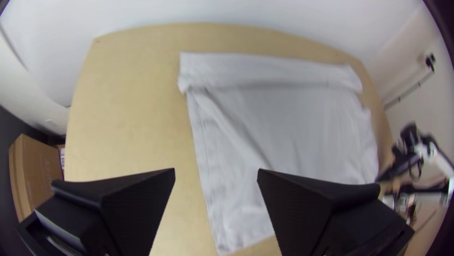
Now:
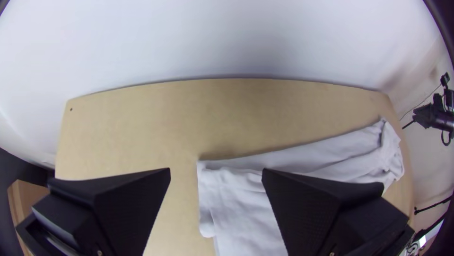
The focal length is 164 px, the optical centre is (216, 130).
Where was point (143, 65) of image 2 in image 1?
[154, 13]
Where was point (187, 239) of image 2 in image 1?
[169, 99]
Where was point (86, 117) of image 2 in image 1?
[111, 43]
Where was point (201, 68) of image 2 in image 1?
[189, 17]
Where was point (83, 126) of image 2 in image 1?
[108, 47]
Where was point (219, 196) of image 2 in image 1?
[193, 74]
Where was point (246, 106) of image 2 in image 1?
[215, 36]
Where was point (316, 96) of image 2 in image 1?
[271, 38]
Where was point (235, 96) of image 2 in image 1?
[209, 31]
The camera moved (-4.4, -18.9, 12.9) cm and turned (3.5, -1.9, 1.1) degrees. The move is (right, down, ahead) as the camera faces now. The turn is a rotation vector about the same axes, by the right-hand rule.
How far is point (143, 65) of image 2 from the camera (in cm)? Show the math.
Match in image 1: (154, 13)
Lens distortion: too large to triangulate
Depth ≈ 24.1 cm
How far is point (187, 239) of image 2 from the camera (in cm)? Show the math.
Match in image 1: (169, 99)
Lens distortion: too large to triangulate
Depth ≈ 18.4 cm
